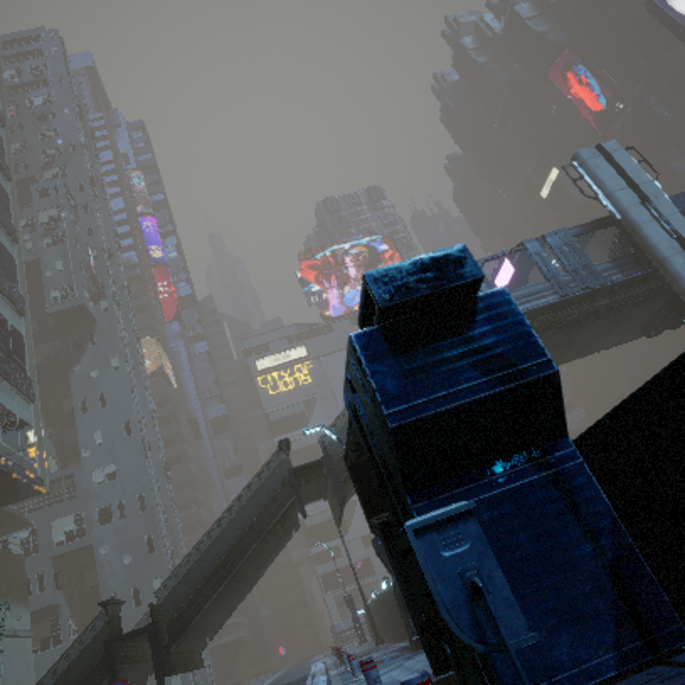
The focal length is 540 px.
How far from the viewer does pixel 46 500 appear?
3864cm

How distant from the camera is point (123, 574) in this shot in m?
35.6

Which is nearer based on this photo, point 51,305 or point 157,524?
point 157,524

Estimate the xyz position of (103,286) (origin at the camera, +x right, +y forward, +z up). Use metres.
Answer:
(-21.47, 46.82, 4.89)

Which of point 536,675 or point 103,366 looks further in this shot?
point 103,366

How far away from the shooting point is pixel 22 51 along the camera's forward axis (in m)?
62.9

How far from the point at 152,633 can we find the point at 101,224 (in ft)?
155

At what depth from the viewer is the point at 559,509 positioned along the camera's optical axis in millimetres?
5065

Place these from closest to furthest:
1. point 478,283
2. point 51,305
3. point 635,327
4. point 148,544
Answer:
point 478,283 < point 635,327 < point 148,544 < point 51,305

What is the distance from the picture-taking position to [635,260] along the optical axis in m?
23.0

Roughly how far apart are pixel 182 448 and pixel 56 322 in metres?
29.3

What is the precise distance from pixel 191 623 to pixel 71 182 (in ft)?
163

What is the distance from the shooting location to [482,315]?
18.0ft

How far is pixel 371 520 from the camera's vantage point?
374 inches

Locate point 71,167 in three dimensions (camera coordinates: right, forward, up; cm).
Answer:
(-2800, 5381, 1792)

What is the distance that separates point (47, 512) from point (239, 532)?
27.3 metres

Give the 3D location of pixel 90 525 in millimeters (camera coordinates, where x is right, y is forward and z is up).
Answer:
(-18003, 36983, -13056)

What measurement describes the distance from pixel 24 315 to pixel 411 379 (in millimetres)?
33332

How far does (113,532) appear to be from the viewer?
121 feet

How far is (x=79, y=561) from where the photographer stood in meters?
39.1

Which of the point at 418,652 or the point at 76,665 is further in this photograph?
the point at 76,665

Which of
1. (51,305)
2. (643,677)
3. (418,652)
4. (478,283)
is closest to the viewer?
(643,677)

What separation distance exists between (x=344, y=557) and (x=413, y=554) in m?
80.4
